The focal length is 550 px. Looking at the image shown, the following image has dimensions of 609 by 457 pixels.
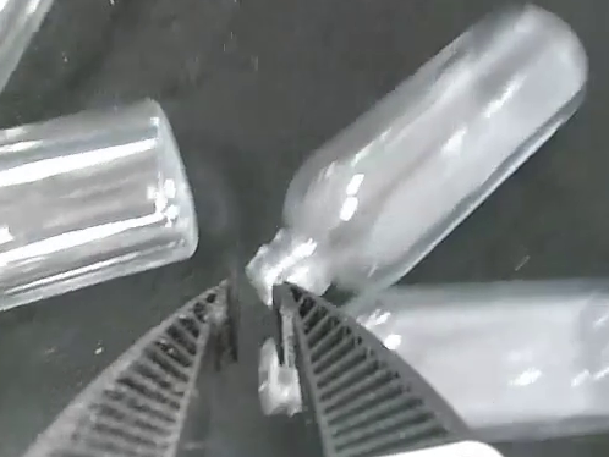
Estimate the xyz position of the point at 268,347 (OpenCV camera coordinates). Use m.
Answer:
(-0.011, 0.035, 0.163)

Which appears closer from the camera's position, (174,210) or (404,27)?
(174,210)

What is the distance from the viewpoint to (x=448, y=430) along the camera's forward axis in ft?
0.29

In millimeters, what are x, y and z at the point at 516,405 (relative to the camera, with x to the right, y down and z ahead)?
(66, 55, 175)

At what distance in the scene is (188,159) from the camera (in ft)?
0.56

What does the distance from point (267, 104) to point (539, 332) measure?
0.380 feet

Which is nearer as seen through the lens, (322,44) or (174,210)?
(174,210)

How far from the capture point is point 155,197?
0.14m

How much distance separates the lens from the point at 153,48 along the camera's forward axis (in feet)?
0.58

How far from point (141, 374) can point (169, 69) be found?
109mm

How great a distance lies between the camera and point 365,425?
9.0 centimetres

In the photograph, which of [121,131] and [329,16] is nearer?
[121,131]

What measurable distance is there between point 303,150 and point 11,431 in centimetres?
11.5

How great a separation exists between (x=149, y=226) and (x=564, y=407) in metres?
0.14

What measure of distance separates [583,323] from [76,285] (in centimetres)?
15.9

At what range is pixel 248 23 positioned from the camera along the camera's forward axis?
0.611 ft

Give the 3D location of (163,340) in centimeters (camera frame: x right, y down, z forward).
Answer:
(-2.8, 2.2, 10.8)

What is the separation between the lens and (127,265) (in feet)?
0.49

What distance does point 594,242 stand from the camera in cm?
19.5

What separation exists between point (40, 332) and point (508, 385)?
5.51 inches

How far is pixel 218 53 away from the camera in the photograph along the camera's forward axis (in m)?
0.18
